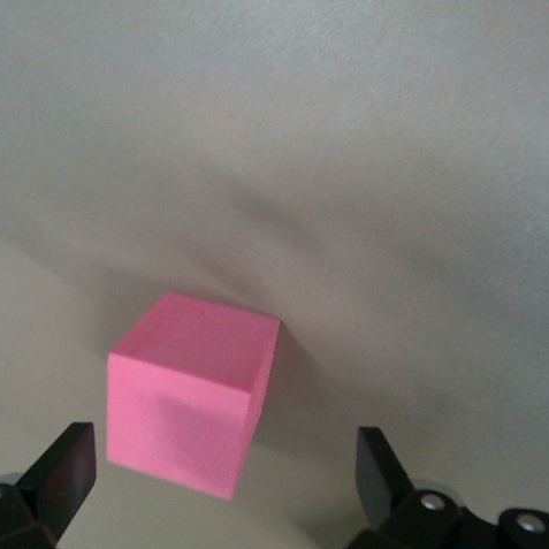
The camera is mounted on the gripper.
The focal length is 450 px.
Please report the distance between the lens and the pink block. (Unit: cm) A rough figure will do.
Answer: 17cm
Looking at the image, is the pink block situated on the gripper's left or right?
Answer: left
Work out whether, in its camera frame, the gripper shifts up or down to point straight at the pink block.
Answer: up
